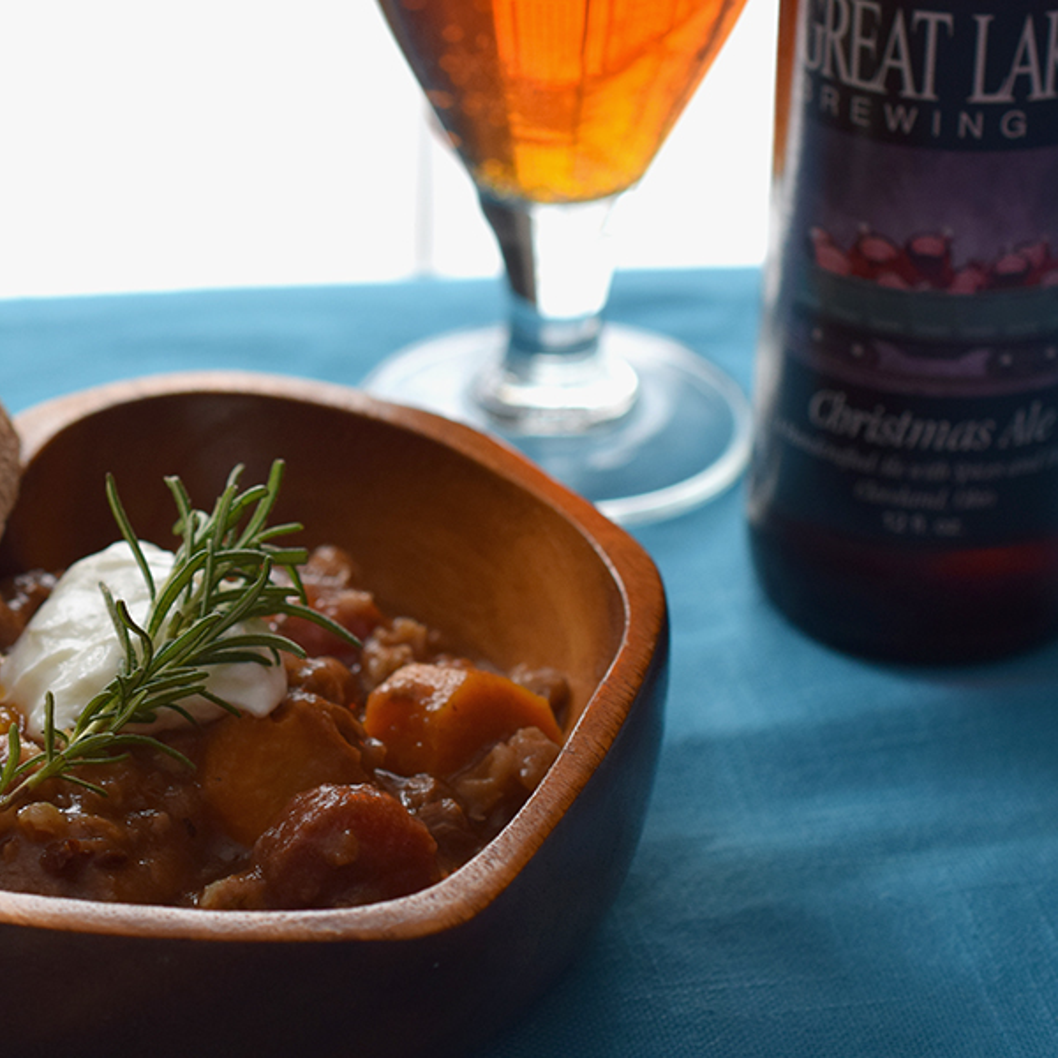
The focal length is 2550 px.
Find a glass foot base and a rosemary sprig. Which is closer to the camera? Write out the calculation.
Glass foot base: pixel (614, 454), depth: about 48.4 cm
Rosemary sprig: pixel (171, 633), depth: about 35.0 cm
Compare the depths: 35.0 < 48.4
Answer: rosemary sprig
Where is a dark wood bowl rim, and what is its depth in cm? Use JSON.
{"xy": [298, 923], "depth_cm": 30.3}
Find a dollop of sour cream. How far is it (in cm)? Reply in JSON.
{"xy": [96, 648], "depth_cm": 35.3}
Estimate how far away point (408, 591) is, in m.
0.409
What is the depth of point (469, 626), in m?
0.402
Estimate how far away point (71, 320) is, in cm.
53.5
